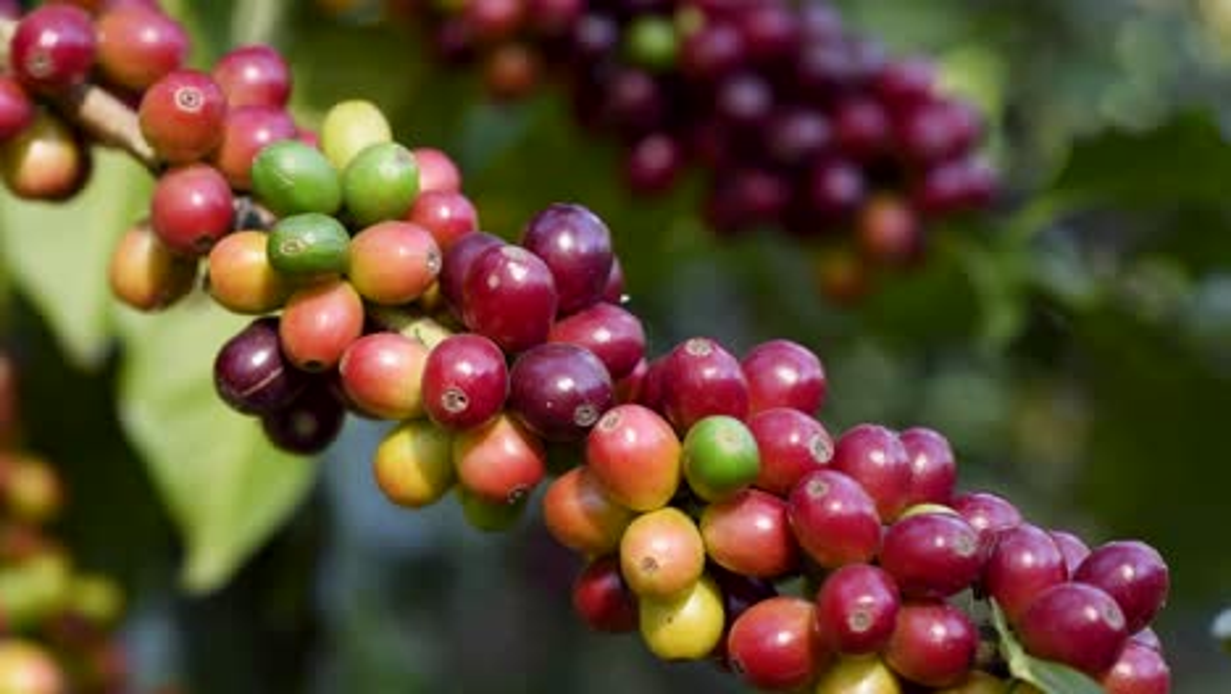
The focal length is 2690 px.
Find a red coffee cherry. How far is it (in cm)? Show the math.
Location: (182, 116)
Endpoints: (177, 161), (190, 72)
Size in the image = √((190 - 177)² + (161 - 72)²) = 90 px
True size ≈ 1.3 cm
Depth = focal length × true size / size in the image = 2690 × 1.3 / 90 = 38.9 cm
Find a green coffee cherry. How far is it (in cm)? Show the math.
Location: (295, 180)
Endpoints: (253, 161), (340, 198)
Size in the image = √((340 - 253)² + (198 - 161)²) = 95 px
True size ≈ 1.3 cm
Depth = focal length × true size / size in the image = 2690 × 1.3 / 95 = 36.8 cm
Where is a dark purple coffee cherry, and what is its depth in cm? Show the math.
Location: (572, 253)
Endpoints: (553, 206), (593, 303)
Size in the image = √((593 - 553)² + (303 - 206)²) = 105 px
True size ≈ 1.4 cm
Depth = focal length × true size / size in the image = 2690 × 1.4 / 105 = 35.9 cm
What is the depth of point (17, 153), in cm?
40.1
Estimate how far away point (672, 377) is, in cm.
35.2
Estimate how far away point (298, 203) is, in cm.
36.6
